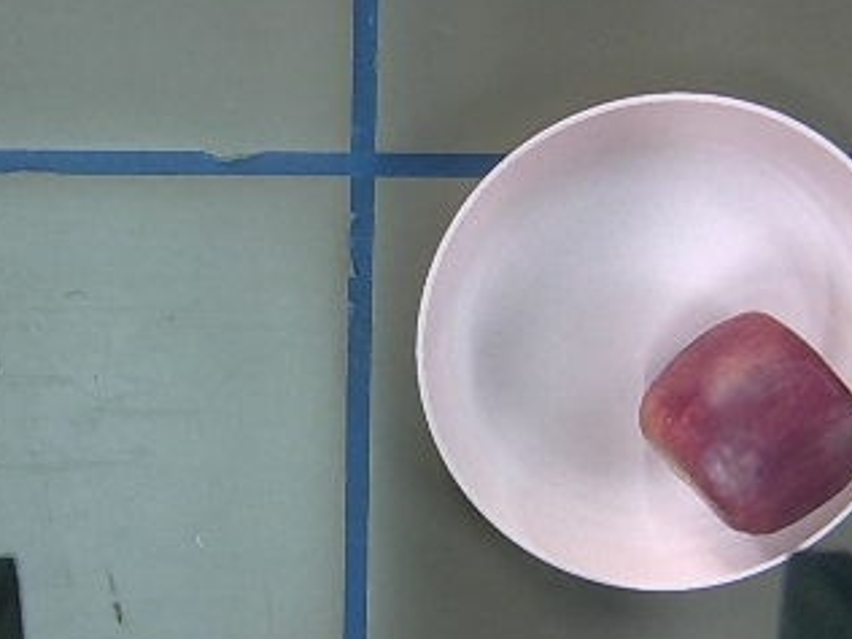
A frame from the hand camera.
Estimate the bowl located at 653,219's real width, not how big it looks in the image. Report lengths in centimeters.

roughly 19.6 cm

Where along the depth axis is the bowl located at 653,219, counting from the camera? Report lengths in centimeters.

roughly 50.7 cm

